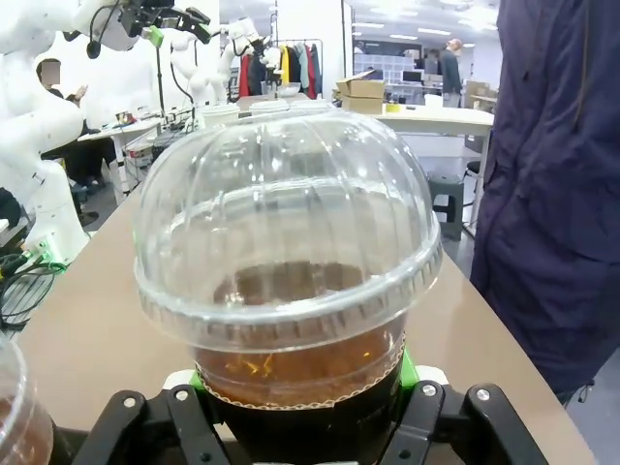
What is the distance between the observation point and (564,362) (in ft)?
1.21

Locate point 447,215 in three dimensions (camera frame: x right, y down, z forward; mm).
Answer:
(1041, -197, 2540)

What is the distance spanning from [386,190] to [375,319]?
3.3 centimetres

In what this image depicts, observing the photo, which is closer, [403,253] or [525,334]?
[403,253]

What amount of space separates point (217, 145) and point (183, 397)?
7.6 cm

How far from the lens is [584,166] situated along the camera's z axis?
305 mm

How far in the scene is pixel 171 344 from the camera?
338 millimetres

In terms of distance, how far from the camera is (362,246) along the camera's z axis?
0.09 meters

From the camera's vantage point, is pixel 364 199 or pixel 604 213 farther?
pixel 604 213

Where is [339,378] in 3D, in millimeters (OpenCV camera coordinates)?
(8, 37, 89)

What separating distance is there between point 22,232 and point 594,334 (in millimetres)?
1347

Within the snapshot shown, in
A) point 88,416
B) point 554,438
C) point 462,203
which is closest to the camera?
point 554,438

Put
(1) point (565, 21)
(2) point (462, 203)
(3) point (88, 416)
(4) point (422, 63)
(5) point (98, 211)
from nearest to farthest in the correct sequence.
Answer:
(3) point (88, 416) → (1) point (565, 21) → (2) point (462, 203) → (5) point (98, 211) → (4) point (422, 63)

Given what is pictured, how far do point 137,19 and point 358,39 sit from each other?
5034 millimetres

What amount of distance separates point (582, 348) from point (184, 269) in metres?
0.49

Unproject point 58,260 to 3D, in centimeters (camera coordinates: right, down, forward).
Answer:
(-62.8, 4.7, 71.6)

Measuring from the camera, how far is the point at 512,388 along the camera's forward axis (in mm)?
267

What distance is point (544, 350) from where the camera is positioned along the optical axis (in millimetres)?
386

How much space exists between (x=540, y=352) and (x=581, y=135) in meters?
0.29

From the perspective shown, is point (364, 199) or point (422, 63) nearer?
point (364, 199)

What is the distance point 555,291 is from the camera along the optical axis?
0.36 m

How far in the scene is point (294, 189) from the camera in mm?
83

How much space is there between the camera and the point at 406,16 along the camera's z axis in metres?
4.47
